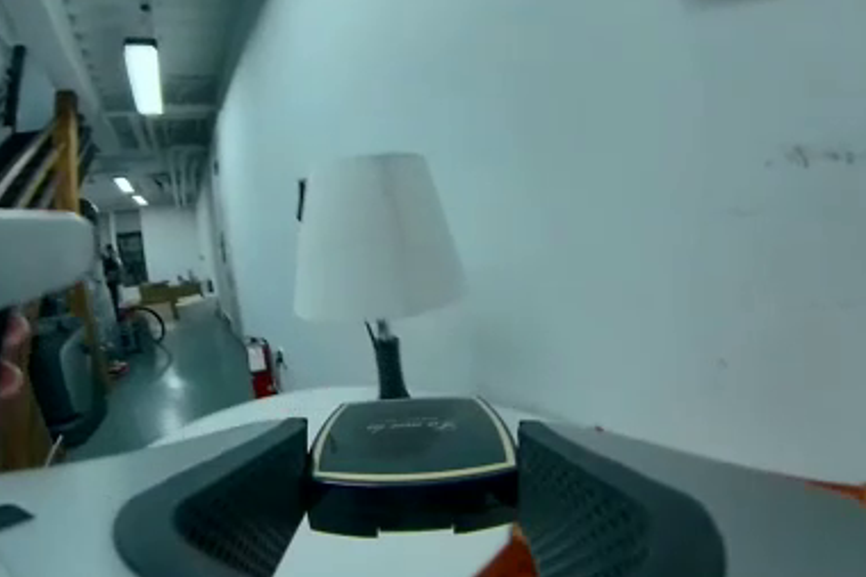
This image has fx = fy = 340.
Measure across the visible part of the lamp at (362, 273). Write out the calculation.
True span ≈ 18.2 cm
Edges: (296, 270), (463, 280)
Span in the image = √((463 - 296)² + (280 - 270)²) = 167 px
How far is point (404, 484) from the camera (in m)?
0.075
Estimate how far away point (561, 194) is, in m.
0.379
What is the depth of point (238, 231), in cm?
232.6
